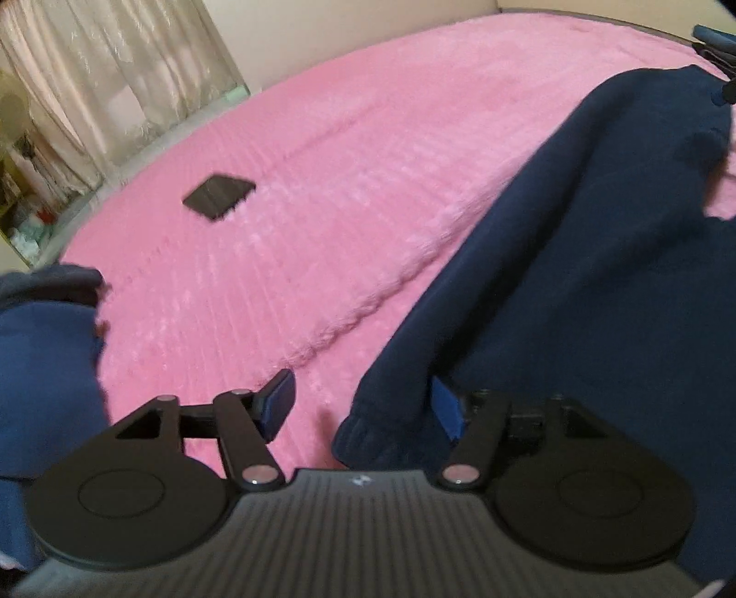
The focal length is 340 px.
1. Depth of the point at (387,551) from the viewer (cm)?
About 4.1cm
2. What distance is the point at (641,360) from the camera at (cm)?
About 11.8cm
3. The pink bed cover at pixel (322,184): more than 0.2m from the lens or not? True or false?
True
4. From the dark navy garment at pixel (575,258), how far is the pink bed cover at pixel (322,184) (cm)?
About 26.2cm
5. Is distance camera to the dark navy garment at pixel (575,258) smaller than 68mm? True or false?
False
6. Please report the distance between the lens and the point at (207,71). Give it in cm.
About 136.6cm
